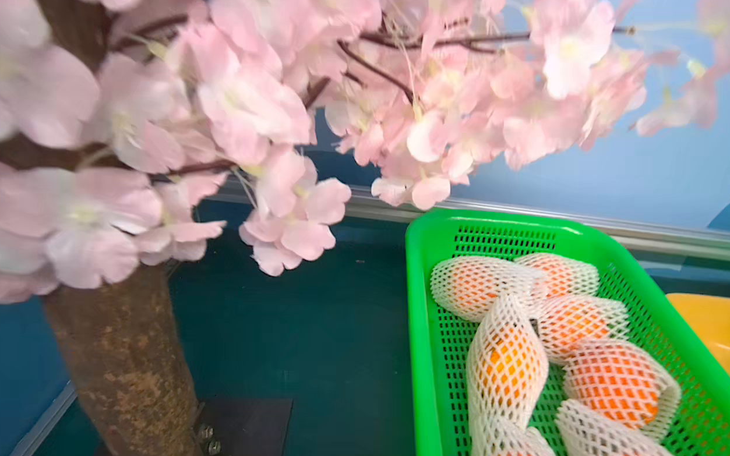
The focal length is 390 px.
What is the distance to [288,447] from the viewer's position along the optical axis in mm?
327

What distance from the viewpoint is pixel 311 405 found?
35.5 centimetres

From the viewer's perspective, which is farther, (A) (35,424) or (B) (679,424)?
(A) (35,424)

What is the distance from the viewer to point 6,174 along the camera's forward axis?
0.14m

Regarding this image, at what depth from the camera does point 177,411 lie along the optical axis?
256 mm

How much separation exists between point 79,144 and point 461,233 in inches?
14.81

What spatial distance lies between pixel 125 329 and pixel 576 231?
434 millimetres

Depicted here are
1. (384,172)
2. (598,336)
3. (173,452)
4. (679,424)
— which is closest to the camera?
(384,172)

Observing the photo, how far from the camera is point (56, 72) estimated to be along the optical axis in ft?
0.40

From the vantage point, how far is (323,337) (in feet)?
1.36

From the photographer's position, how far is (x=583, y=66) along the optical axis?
0.515ft

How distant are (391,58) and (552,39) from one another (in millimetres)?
74

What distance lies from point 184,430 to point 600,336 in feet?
1.16

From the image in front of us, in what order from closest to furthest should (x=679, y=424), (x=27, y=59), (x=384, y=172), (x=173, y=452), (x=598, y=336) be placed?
(x=27, y=59)
(x=384, y=172)
(x=173, y=452)
(x=679, y=424)
(x=598, y=336)

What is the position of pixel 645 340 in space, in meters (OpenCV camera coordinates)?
(0.278, 0.105, 0.344)

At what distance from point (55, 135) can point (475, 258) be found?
0.36 m

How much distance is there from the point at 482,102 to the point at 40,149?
0.17 m

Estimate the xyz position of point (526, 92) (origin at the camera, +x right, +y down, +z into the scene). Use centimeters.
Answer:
(7.5, -5.7, 17.1)

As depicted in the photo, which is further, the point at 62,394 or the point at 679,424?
the point at 62,394

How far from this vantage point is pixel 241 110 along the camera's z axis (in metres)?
0.14

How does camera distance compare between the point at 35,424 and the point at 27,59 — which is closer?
the point at 27,59

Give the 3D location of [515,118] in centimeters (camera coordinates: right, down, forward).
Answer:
(7.1, -4.7, 17.6)

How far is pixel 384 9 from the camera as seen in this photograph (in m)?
0.19
